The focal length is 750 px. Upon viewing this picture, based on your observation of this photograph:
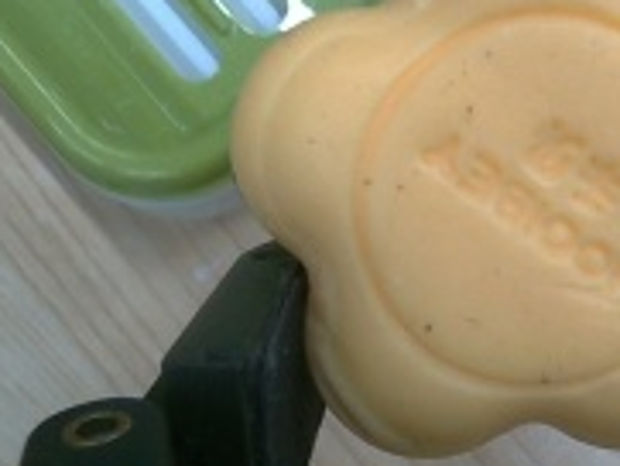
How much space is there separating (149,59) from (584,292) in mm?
120

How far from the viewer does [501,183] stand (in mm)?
65

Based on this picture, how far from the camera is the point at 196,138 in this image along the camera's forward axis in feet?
0.44

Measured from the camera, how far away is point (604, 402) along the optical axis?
64 millimetres

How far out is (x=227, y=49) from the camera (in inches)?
6.32

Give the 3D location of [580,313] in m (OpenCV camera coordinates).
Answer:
(0.024, 0.007, 0.063)

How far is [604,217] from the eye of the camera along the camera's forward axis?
0.204 ft

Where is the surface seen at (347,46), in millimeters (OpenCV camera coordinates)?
(4, -17, 71)

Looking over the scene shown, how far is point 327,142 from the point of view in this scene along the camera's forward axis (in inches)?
2.72

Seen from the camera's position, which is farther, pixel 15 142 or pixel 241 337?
pixel 15 142

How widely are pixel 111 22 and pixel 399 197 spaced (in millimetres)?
113

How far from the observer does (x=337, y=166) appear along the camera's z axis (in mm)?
69

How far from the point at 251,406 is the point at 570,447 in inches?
4.24

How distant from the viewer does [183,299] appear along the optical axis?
0.17 meters

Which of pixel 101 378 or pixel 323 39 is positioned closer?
pixel 323 39

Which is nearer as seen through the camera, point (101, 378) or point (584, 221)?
point (584, 221)

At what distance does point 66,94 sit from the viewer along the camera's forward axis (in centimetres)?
13.7

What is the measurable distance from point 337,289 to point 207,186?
0.221 feet

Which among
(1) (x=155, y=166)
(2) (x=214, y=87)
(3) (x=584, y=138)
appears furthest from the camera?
(2) (x=214, y=87)

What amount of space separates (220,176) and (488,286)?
0.250ft

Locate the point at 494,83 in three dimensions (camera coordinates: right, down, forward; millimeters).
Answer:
(16, -13, 65)

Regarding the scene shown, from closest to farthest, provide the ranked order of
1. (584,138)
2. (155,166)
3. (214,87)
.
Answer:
(584,138), (155,166), (214,87)
